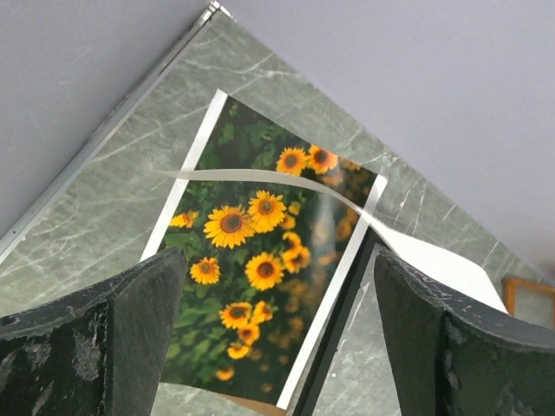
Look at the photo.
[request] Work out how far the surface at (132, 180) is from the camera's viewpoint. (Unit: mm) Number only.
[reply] 573
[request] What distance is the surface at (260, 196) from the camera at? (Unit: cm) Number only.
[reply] 64.4
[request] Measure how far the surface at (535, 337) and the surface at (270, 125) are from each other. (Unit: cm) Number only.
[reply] 64.2
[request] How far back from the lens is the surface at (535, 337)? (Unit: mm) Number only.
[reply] 63
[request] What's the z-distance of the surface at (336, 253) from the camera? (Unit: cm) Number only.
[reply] 67.8
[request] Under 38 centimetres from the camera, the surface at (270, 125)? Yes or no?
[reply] no
